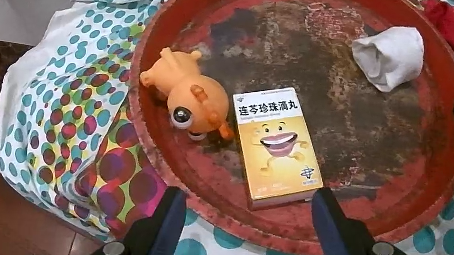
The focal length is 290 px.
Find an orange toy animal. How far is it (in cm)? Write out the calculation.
Position in the image: (195, 98)
Edge pixels: (169, 114), (214, 80)
Apparent size = √((214 − 169)² + (114 − 80)²) = 56 px
Real size ≈ 4.1 cm
Distance from the camera = focal length × real size ÷ apparent size = 290 × 4.1 ÷ 56 = 21.2 cm
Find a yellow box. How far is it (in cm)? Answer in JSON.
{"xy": [282, 171], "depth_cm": 19.4}
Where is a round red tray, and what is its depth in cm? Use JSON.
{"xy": [267, 23], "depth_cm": 30.8}
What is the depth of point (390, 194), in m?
0.215
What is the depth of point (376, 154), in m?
0.233
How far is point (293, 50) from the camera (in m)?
0.290
